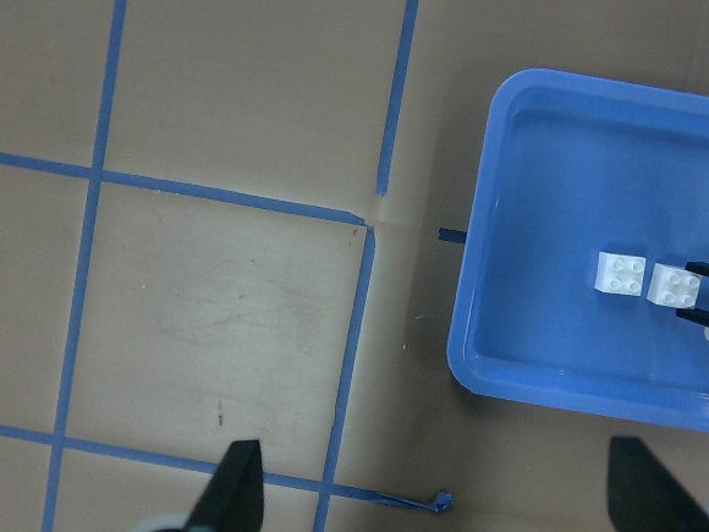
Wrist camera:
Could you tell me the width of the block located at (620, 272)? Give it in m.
Maybe 0.037m.
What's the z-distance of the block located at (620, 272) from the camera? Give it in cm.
The depth is 46.5cm.
